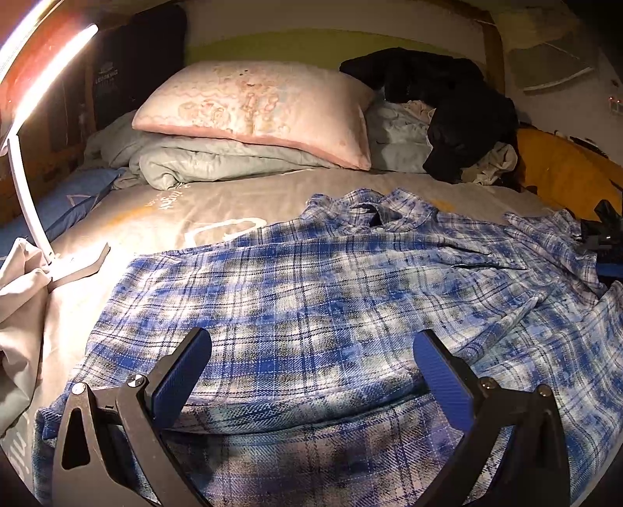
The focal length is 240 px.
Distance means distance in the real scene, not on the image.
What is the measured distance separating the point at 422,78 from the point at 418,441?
0.939 m

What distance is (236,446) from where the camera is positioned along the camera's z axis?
88 millimetres

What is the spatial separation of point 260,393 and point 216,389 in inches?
1.12

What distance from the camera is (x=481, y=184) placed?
0.518 metres

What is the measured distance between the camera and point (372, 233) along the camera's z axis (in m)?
0.283

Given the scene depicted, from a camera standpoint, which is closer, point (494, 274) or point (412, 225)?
point (494, 274)

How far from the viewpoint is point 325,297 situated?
7.66 inches

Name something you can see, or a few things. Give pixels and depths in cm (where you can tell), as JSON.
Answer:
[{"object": "pink pillow", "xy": [264, 109], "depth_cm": 49.0}, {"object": "lit lamp", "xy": [25, 190]}, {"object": "orange cushion", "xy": [561, 172]}, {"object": "grey quilt", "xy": [202, 159], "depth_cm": 53.4}]

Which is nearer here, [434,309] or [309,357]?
[309,357]

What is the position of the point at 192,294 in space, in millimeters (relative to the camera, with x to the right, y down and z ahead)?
(-107, 31, 201)

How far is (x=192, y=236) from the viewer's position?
0.324 m

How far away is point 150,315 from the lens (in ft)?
0.562

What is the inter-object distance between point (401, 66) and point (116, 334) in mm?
982

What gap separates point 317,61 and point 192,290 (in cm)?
96.1

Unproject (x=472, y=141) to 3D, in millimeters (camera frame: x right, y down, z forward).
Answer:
(437, -319, 468)

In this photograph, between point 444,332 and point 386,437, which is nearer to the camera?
point 386,437

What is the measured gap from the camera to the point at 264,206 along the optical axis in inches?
16.08

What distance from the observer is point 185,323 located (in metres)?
0.167
